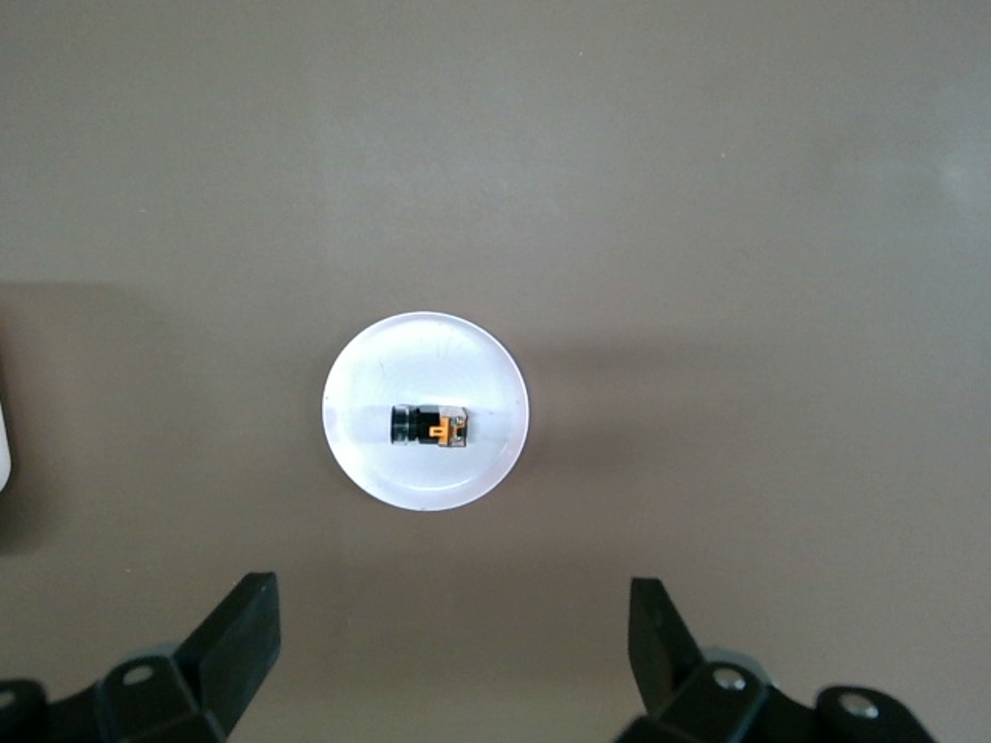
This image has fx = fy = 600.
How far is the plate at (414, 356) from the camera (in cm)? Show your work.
Actual span ≈ 18.4 cm
Opposite edges: (354, 339), (497, 482)
Apparent span = √((497 - 354)² + (482 - 339)²) = 202 px
Depth = focal length × actual span / apparent span = 600 × 18.4 / 202 = 54.7 cm
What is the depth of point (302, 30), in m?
0.493
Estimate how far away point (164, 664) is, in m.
0.110
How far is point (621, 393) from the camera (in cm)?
55.7
